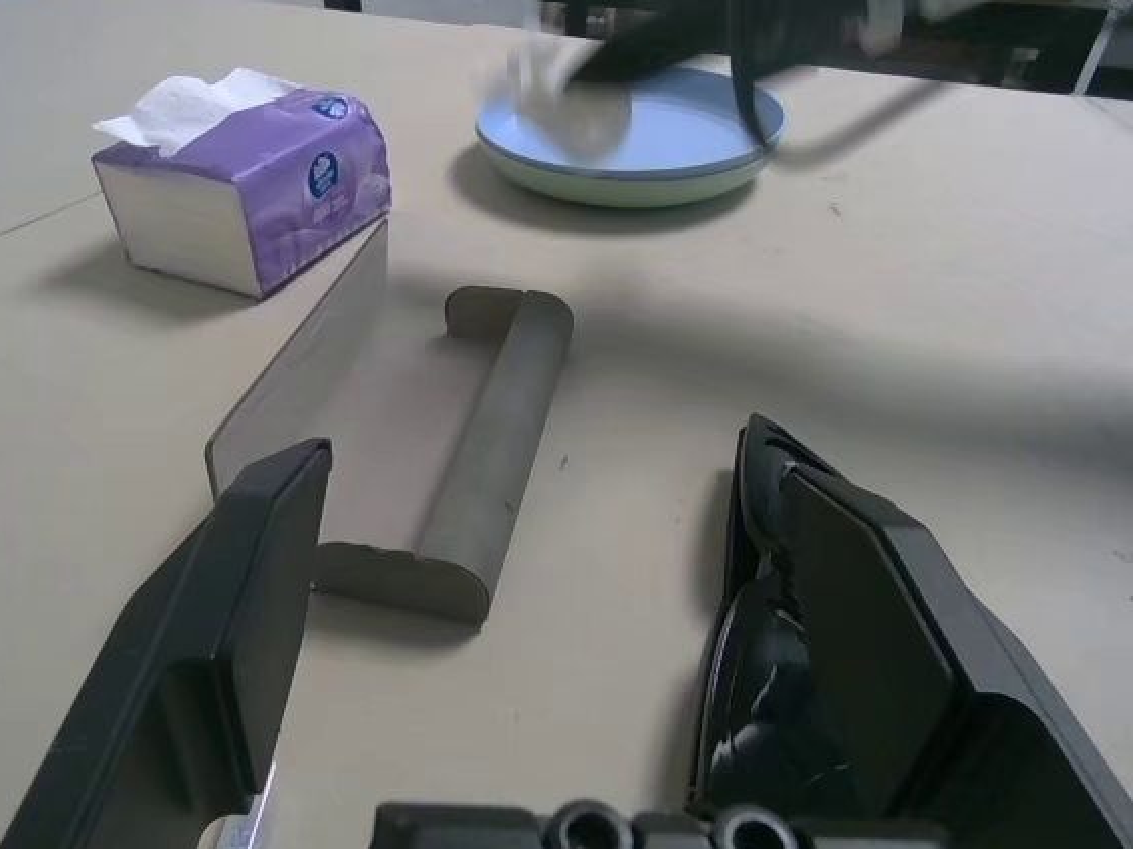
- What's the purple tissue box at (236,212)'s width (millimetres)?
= 86
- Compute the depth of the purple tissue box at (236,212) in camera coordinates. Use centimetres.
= 36.6
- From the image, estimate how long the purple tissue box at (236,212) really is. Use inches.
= 5.8
